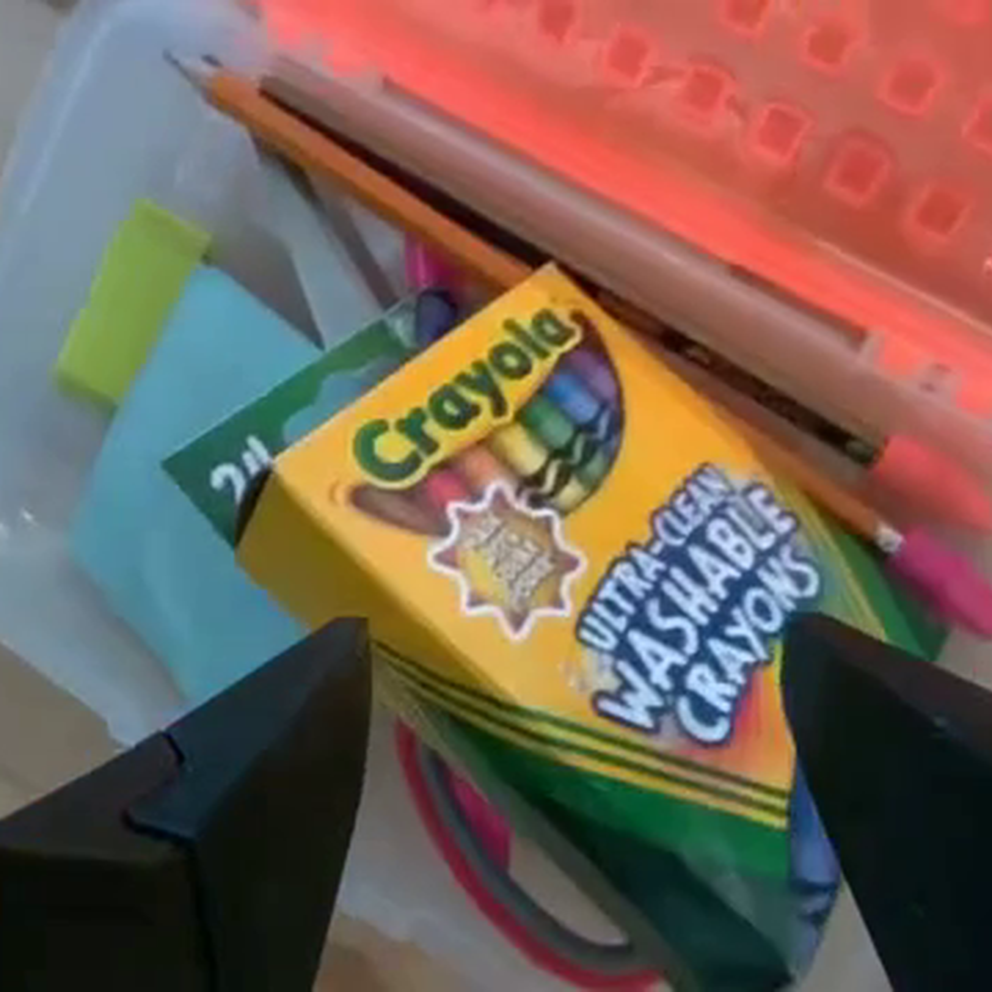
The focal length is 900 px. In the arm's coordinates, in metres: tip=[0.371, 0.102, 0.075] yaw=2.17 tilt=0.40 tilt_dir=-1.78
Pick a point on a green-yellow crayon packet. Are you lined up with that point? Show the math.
Green-yellow crayon packet: at (571, 555)
Spot straight below the gripper: (608, 627)
Error right in the picture ≈ -0.006 m
Error up in the picture ≈ 0.009 m
Picture right, in the arm's axes = (cos(yaw), sin(yaw)) = (cos(2.17), sin(2.17)) = (-0.564, 0.826)
Picture up, in the arm's axes = (-sin(yaw), cos(yaw)) = (-0.826, -0.564)
Move = error right × picture right + error up × picture up = -0.006 × (-0.564, 0.826) + 0.009 × (-0.826, -0.564) = (-0.004, -0.010) m
New position = tip + move = (0.371, 0.102) + (-0.004, -0.010) = (0.367, 0.092) m
Length of the move = √((-0.004)² + (-0.010)²) = 0.011 m
Lined up (within 0.02 m)? 0.011 < 0.02, so yes
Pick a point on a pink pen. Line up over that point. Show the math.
Pink pen: at (930, 563)
Spot straight below the gripper: (608, 627)
Error right in the picture ≈ 0.048 m
Error up in the picture ≈ 0.005 m
Picture right, in the arm's axes = (cos(yaw), sin(yaw)) = (cos(2.17), sin(2.17)) = (-0.564, 0.826)
Picture up, in the arm's axes = (-sin(yaw), cos(yaw)) = (-0.826, -0.564)
Move = error right × picture right + error up × picture up = 0.048 × (-0.564, 0.826) + 0.005 × (-0.826, -0.564) = (-0.031, 0.037) m
New position = tip + move = (0.371, 0.102) + (-0.031, 0.037) = (0.340, 0.139) m
Length of the move = √((-0.031)² + 0.037²) = 0.048 m
Already lined up (within 0.02 m)? 0.048 ≥ 0.02, so no
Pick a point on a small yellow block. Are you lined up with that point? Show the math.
Small yellow block: at (133, 298)
Spot straight below the gripper: (608, 627)
Error right in the picture ≈ -0.113 m
Error up in the picture ≈ 0.056 m
Picture right, in the arm's axes = (cos(yaw), sin(yaw)) = (cos(2.17), sin(2.17)) = (-0.564, 0.826)
Picture up, in the arm's axes = (-sin(yaw), cos(yaw)) = (-0.826, -0.564)
Move = error right × picture right + error up × picture up = -0.113 × (-0.564, 0.826) + 0.056 × (-0.826, -0.564) = (0.017, -0.125) m
New position = tip + move = (0.371, 0.102) + (0.017, -0.125) = (0.388, -0.023) m
Length of the move = √(0.017² + (-0.125)²) = 0.126 m
Lined up (within 0.02 m)? 0.126 ≥ 0.02, so no
